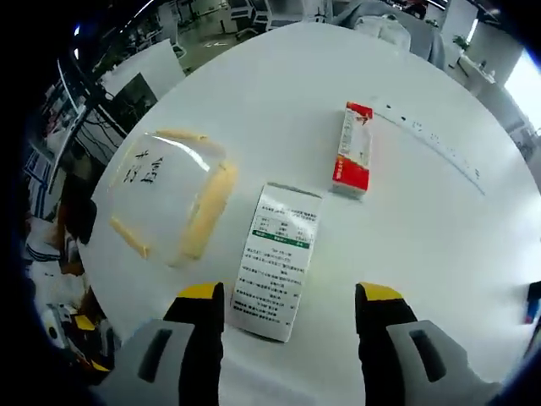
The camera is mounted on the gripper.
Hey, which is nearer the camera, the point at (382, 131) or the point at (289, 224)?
the point at (289, 224)
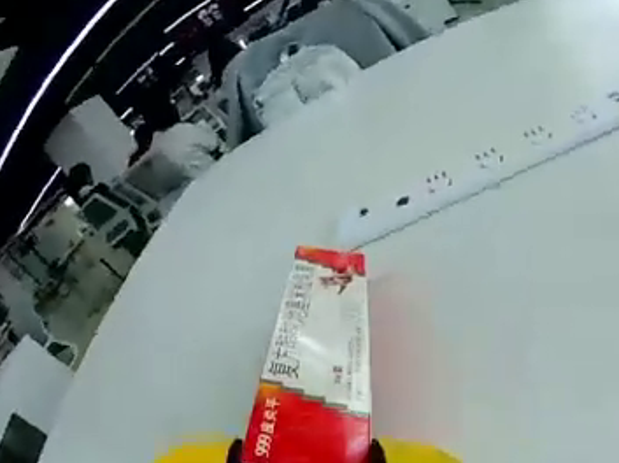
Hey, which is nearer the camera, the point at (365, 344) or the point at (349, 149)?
the point at (365, 344)
